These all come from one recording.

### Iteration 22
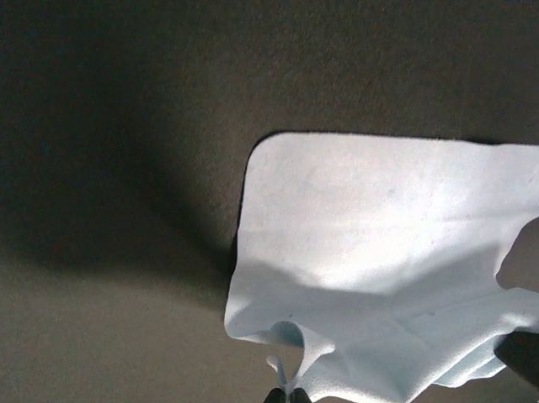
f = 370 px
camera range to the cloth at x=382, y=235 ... 123 millimetres.
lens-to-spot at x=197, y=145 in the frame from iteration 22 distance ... 88 millimetres.
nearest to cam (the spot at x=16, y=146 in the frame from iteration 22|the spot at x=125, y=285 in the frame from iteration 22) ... The spot at x=16, y=146 in the frame from iteration 22.

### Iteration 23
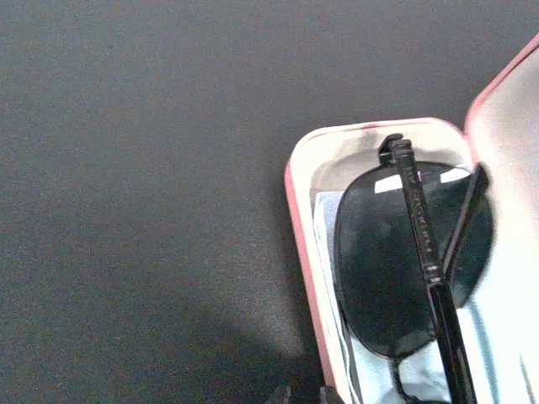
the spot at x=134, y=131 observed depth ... 125 millimetres.
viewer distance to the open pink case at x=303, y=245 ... 113 millimetres.
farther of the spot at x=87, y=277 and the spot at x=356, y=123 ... The spot at x=356, y=123.
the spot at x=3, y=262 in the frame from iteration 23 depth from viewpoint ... 107 millimetres.
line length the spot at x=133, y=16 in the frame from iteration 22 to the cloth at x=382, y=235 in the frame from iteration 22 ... 95 millimetres.
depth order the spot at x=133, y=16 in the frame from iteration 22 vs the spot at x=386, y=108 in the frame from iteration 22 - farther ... The spot at x=386, y=108 in the frame from iteration 22.
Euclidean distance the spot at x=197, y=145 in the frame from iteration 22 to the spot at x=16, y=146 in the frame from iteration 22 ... 36 millimetres.
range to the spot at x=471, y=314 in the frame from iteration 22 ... 131 millimetres.
